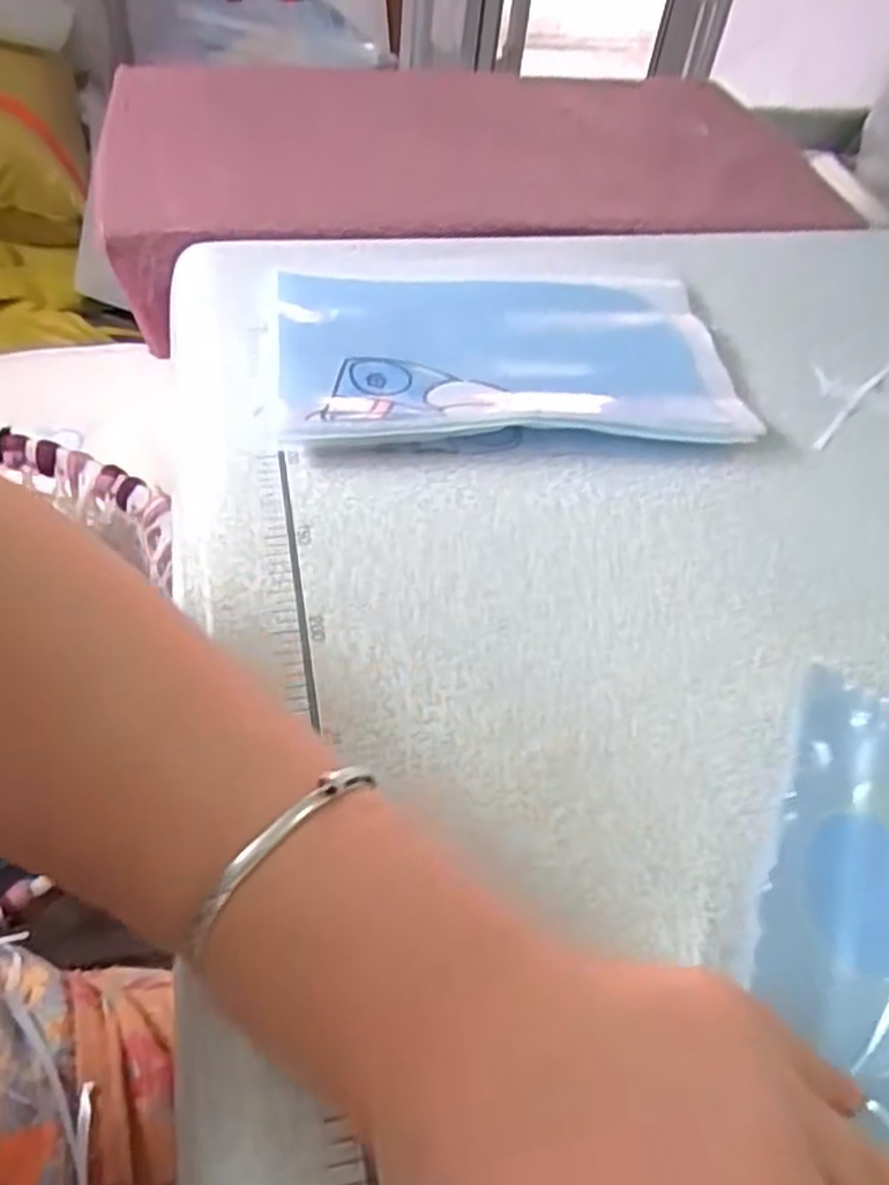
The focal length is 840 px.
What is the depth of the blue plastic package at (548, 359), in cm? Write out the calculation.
Edge pixels: (274, 362), (722, 362)
Physical size: about 23.0 cm
Size in the image = 722 - 274 = 448 px
Distance = focal length * physical size / size in the image = 840 * 23.0 / 448 = 43.1 cm
